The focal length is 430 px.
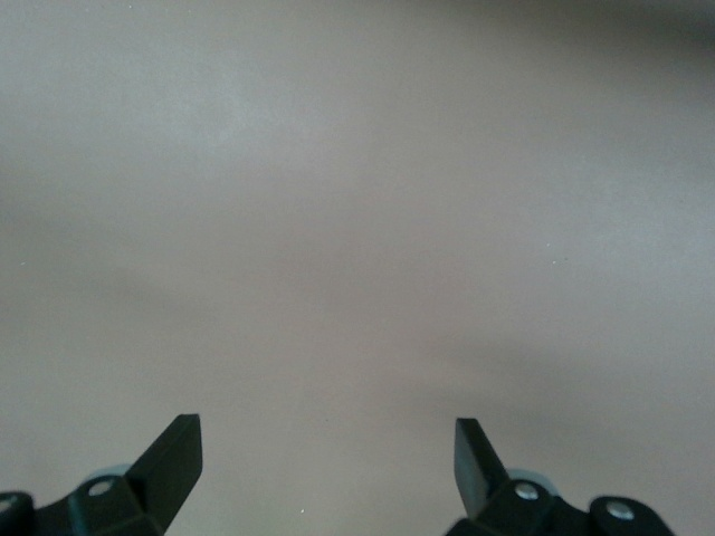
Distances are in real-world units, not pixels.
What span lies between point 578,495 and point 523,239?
0.351 metres

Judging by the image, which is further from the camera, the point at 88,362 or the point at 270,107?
the point at 88,362

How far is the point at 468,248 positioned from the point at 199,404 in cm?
41.7

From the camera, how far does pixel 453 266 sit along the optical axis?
547 mm

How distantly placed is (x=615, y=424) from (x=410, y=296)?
31.6 cm

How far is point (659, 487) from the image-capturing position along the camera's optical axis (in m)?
0.563

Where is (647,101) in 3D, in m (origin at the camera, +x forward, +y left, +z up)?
(0.508, -0.341, 0.200)

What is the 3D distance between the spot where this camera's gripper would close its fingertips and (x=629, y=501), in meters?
0.098

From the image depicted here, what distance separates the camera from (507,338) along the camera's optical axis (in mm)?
554

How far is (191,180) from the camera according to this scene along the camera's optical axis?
55.1 centimetres

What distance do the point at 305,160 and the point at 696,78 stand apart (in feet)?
1.546

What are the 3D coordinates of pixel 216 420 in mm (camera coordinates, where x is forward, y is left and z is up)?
(591, 198, -207)

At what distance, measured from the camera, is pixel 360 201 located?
0.543 meters

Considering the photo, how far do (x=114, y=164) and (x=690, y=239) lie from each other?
0.730 meters

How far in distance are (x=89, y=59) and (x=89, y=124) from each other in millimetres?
79

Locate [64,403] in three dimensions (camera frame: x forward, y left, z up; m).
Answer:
(0.601, 0.415, -0.188)

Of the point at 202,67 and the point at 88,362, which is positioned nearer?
the point at 202,67

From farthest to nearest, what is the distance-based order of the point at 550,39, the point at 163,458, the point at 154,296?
the point at 154,296, the point at 550,39, the point at 163,458

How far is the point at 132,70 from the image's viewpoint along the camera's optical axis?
537mm

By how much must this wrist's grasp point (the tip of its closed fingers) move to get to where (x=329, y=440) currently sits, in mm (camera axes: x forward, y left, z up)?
(422, 32, -173)

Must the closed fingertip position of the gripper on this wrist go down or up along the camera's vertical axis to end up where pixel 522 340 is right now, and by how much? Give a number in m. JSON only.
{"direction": "down", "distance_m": 0.031}

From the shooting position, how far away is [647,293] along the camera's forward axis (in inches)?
21.11

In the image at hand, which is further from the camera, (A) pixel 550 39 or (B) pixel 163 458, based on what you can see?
(A) pixel 550 39

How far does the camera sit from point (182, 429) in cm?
13.7

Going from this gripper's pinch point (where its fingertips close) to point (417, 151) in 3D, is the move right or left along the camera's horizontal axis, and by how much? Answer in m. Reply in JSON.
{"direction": "right", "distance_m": 0.081}

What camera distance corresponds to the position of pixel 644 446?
0.559m

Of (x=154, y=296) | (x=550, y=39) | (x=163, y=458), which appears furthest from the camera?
(x=154, y=296)
